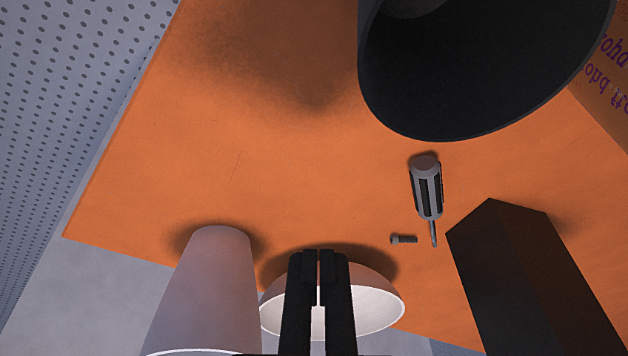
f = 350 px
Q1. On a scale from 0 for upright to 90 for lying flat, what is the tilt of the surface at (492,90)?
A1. 8°

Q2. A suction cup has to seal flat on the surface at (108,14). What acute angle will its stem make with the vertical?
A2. 0°

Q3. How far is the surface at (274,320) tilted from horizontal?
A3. 66°

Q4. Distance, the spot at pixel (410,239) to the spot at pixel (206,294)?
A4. 0.181 metres

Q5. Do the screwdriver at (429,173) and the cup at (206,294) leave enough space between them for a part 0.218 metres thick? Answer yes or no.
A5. no

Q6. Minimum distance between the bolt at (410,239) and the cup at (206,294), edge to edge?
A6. 0.124 metres

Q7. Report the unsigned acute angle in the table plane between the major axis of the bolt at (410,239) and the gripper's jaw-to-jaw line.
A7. 8°

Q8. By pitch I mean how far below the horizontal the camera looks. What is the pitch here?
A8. 42°

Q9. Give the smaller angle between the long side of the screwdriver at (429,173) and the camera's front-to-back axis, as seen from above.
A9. 16°

